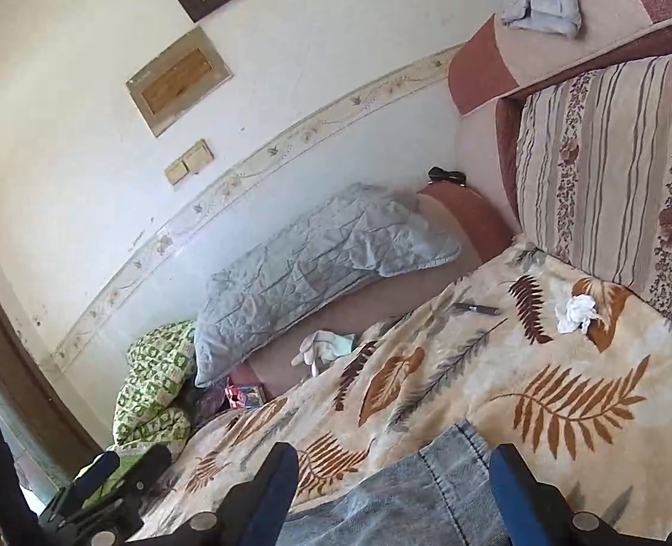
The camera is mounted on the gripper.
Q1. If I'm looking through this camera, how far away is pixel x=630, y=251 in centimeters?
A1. 36.1

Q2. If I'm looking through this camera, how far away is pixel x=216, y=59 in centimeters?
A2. 106.2

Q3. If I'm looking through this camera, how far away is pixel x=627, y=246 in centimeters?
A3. 36.9

